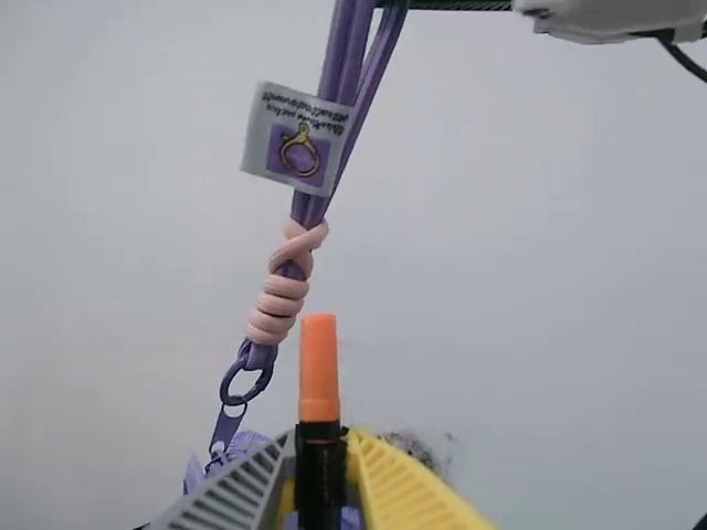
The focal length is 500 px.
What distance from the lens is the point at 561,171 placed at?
0.59m

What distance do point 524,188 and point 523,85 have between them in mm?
122

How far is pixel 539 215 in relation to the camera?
59.8cm

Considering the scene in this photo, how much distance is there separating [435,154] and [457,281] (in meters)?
0.16

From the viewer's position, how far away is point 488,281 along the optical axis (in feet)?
1.97

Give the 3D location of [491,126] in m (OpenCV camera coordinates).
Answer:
(0.182, -0.162, 0.615)

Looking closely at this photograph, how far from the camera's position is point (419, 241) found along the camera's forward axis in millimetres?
619

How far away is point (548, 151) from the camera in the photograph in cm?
59.7

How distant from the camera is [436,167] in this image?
629mm

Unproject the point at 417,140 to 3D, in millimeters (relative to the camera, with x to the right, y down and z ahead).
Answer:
(95, -150, 636)

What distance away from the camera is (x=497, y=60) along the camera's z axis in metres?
0.61

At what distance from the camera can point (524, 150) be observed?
0.60 meters

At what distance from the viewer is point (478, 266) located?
604 mm

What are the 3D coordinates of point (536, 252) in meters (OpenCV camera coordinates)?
(0.230, -0.008, 0.596)
